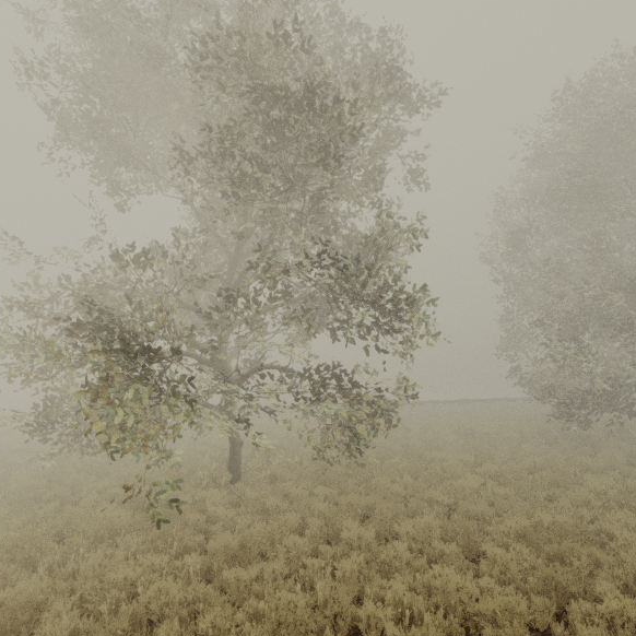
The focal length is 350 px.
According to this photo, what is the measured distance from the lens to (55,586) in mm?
5678

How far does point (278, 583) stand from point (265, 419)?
783 inches

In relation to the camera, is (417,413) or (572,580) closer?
(572,580)

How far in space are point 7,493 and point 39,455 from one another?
1.74 meters

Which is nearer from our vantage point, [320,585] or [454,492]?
[320,585]

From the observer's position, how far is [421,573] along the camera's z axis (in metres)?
5.80

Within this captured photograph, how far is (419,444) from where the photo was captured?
15.7m

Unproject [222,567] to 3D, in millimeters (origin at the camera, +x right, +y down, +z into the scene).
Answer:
(-1757, 4563, 6234)

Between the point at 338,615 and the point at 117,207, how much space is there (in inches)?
462

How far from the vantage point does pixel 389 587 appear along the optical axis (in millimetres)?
5745

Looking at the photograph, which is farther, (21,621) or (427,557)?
(427,557)

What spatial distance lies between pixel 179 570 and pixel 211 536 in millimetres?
1192

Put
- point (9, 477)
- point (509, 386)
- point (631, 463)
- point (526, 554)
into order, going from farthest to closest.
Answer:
point (509, 386)
point (631, 463)
point (9, 477)
point (526, 554)

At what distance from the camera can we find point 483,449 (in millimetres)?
14236

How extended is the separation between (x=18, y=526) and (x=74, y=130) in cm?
1179

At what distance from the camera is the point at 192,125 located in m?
11.8

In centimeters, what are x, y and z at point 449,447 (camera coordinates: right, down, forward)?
(576, 571, 1549)

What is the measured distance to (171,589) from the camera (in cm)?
525

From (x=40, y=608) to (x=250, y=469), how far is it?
849cm

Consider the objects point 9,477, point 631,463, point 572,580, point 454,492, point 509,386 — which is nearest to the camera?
point 572,580

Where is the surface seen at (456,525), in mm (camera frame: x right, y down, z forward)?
(2771, 4183, 7076)

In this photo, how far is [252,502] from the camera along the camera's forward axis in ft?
30.7

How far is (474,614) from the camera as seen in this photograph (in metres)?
5.04
